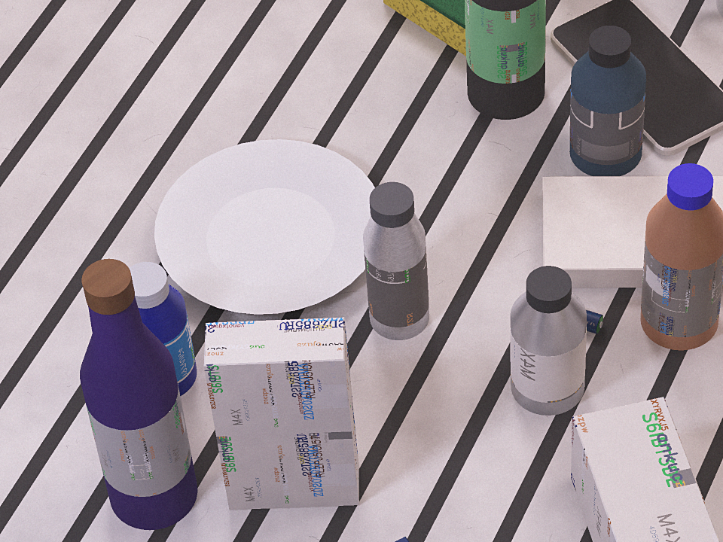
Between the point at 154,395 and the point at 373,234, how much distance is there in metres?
0.211

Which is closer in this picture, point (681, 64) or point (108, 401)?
point (108, 401)

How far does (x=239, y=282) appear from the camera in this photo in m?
1.699

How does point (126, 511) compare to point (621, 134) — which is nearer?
point (126, 511)

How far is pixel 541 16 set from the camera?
1727mm

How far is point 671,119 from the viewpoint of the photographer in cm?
177.2

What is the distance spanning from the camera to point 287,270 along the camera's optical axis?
1704 mm

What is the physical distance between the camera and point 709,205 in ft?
5.103

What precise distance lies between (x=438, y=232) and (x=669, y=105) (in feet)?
0.689

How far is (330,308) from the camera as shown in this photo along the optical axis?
168.5 cm

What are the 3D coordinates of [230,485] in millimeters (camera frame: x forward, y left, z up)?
(1555, 87, -142)

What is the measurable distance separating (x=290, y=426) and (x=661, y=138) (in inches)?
16.62

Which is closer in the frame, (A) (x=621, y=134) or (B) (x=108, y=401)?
(B) (x=108, y=401)

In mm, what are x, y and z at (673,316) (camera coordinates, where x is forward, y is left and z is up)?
(1616, -215, -31)

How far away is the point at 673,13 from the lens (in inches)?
73.02

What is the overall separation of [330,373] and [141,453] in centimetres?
13.9

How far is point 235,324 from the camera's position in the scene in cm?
147.3
